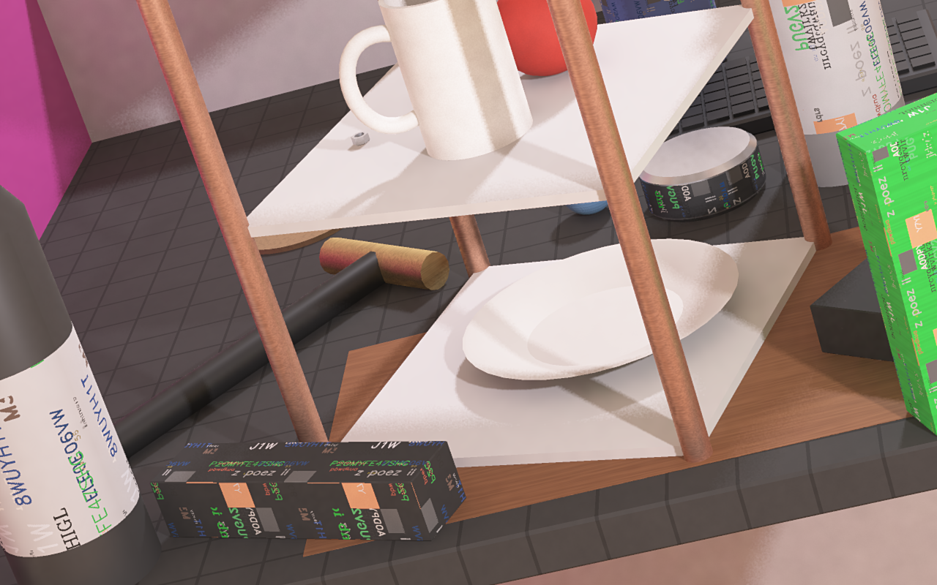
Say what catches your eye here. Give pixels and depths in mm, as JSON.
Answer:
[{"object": "box", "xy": [310, 490], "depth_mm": 1492}, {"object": "mug", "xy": [446, 76], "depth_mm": 1485}]

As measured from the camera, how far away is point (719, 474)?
144.1 cm

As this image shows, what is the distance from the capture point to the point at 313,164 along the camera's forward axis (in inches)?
61.97

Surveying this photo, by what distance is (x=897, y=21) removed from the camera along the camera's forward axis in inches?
76.37

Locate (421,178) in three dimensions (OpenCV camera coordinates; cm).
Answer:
(-2.8, -6.7, 150.0)

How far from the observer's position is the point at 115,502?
59.57 inches

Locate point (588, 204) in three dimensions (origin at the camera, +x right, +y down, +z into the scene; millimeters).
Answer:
(84, -62, 1807)

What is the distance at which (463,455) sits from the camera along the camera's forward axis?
1538mm

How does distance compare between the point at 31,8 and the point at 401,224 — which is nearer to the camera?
the point at 401,224

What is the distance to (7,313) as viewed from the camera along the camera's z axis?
1449 millimetres

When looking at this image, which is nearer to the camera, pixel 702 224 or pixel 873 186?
pixel 873 186

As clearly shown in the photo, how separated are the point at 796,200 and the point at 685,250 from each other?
0.259ft

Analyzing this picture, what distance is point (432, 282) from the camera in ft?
5.849

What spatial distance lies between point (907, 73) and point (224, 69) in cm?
67.8

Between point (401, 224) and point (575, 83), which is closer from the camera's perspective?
point (575, 83)

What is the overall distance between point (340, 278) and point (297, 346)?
0.058 metres

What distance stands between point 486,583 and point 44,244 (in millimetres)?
764

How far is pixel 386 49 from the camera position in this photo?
225.0cm
